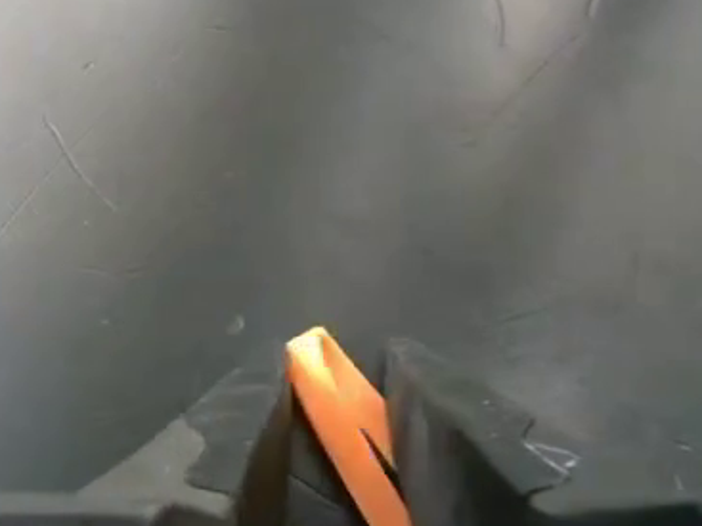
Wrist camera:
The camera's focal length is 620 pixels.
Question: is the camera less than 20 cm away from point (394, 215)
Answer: yes

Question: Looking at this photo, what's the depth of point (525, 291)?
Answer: Looks like 10.9 cm.

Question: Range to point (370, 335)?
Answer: Point (370, 335) sits about 10.4 cm away.

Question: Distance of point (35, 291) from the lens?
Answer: About 10.4 cm from the camera.

